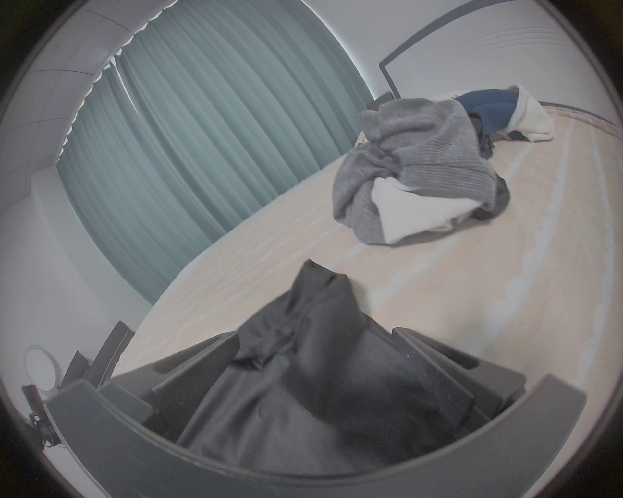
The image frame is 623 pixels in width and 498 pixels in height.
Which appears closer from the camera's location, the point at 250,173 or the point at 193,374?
the point at 193,374

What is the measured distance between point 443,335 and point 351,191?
20.0 centimetres

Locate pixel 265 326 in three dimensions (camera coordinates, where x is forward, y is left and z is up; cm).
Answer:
(14.6, 4.3, -7.2)

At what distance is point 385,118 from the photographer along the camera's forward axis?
0.546ft

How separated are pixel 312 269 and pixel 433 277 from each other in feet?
0.357

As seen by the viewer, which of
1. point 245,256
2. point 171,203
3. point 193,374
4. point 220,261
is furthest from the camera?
point 171,203

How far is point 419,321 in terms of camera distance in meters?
0.097

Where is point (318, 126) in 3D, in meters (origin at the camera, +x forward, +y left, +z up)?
(1.113, -0.057, 0.946)

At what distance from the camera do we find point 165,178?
3.577 feet

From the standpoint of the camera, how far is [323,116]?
1.099 m

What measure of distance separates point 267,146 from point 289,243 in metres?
1.160

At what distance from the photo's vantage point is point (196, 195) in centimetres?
121.4

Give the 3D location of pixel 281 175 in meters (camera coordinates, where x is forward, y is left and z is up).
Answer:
(1.255, 0.234, 0.582)

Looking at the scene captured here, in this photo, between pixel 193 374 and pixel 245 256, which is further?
pixel 245 256

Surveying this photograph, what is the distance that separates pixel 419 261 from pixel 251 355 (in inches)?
6.67

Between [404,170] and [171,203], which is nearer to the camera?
[404,170]

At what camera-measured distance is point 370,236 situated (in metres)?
0.178

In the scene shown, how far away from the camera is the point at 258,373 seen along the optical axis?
115 mm

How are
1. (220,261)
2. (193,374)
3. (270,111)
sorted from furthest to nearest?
(270,111) > (220,261) > (193,374)

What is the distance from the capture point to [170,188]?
1.140 m

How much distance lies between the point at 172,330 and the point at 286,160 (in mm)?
1266

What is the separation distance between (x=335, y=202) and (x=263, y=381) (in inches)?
9.53

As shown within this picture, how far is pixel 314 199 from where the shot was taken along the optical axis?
47.3 centimetres
